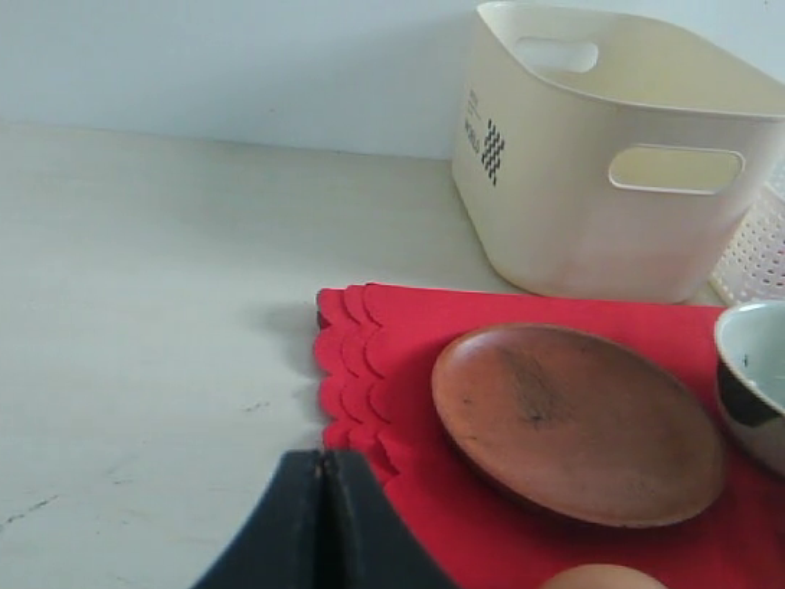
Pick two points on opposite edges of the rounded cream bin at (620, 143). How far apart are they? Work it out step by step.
Real size ≈ 23.3 cm
Edges: (455, 138), (765, 177)
Size in pixels = √((765 - 455)² + (177 - 138)²) = 312 px
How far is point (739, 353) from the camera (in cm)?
40.0
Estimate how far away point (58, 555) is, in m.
0.297
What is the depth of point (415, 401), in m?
0.377
